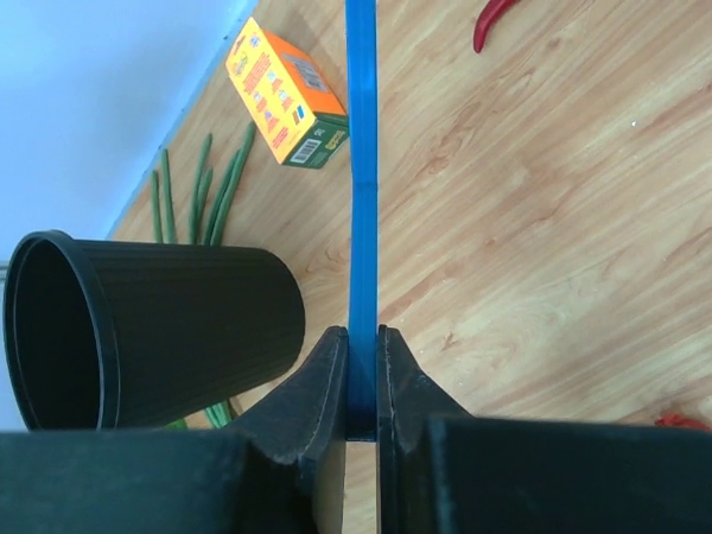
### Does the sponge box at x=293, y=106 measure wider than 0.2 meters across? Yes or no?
no

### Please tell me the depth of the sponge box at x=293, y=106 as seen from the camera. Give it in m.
Maybe 0.544 meters.

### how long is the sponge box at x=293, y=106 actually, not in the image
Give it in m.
Best guess, 0.177 meters.

